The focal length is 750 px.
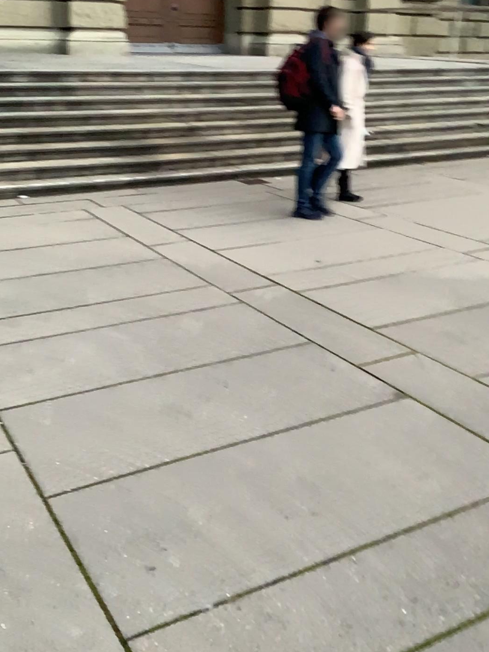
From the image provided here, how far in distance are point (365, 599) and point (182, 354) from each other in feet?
6.08

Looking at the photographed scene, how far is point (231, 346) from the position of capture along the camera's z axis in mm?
3891

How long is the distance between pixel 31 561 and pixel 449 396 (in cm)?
197

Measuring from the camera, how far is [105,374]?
3530 millimetres

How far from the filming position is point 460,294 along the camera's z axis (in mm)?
4753

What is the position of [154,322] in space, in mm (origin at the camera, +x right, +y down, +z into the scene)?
(-506, -21, 4181)

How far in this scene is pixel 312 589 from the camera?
7.24ft

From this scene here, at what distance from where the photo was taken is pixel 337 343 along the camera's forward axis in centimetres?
397

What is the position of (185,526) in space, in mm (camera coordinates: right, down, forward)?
(-191, 652, 2469)

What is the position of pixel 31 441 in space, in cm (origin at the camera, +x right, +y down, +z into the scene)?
(-84, 45, 294)

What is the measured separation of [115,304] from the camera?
443 cm

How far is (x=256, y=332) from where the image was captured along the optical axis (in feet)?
13.4

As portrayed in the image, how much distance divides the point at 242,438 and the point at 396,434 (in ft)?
2.06

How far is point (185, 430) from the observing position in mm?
3056

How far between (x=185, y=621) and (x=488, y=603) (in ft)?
2.81

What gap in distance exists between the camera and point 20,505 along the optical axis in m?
2.54
